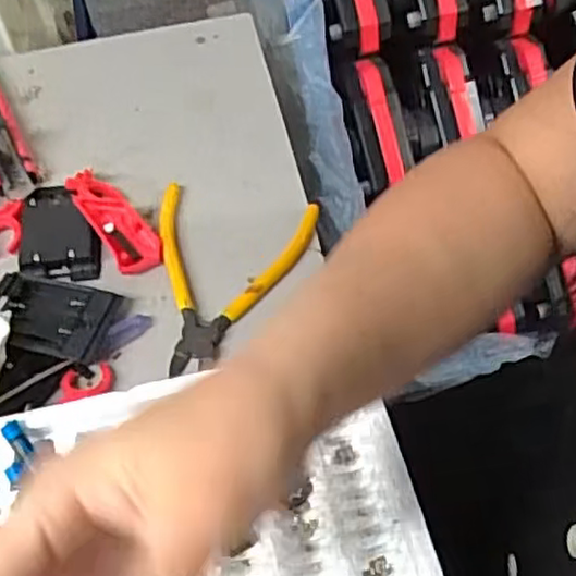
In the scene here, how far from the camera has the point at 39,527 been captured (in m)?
0.205

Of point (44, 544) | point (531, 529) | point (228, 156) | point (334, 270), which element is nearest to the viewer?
point (44, 544)

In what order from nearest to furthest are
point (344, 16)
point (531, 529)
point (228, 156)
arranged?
point (531, 529) → point (228, 156) → point (344, 16)

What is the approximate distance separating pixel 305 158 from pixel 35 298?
26.8 cm

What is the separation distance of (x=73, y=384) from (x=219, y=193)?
173mm

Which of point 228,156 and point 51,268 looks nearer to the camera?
point 51,268

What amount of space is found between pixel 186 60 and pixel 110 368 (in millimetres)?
282

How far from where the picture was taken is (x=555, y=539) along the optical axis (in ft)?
1.378

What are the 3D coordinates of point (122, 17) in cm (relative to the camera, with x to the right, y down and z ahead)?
(-37.1, -60.4, 169.5)

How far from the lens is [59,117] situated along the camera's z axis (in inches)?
23.11

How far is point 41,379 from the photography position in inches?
17.55

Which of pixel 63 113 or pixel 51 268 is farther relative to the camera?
pixel 63 113

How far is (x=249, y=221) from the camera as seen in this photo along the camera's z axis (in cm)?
52.6

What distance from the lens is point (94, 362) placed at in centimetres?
46.7

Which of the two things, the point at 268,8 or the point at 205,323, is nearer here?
the point at 205,323

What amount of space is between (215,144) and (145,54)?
0.120 m

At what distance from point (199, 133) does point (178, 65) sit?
7.6 centimetres

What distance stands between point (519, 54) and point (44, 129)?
45.3cm

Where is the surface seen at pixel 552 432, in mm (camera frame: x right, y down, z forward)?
(144, 79, 406)

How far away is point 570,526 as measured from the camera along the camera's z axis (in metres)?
0.408

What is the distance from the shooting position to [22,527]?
207mm

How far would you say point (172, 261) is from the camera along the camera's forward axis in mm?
498

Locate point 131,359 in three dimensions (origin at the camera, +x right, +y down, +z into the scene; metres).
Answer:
(-0.098, 0.045, 0.470)
